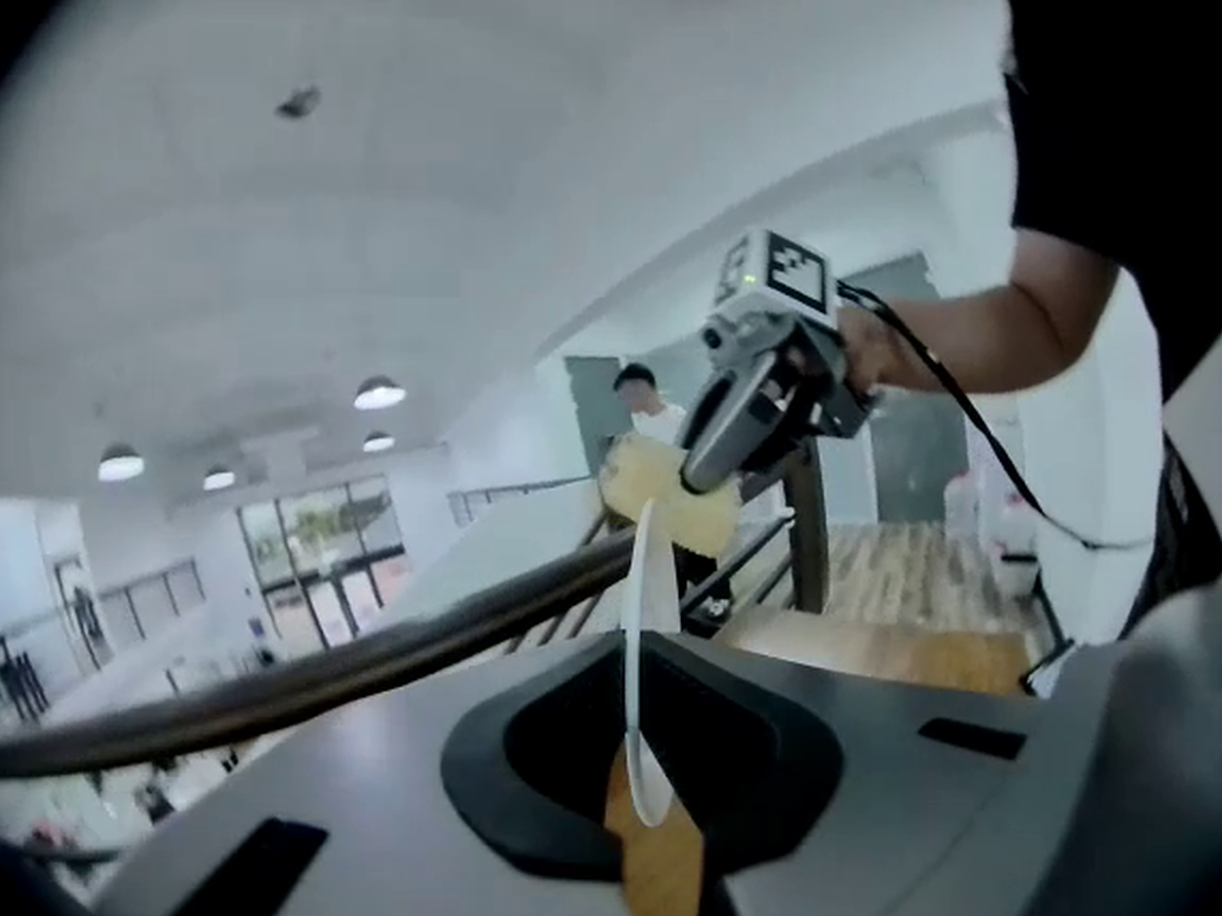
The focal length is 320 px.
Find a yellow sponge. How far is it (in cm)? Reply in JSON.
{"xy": [638, 469], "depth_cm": 19.9}
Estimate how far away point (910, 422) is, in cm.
238.7
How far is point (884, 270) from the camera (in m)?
2.28
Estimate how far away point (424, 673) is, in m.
0.34
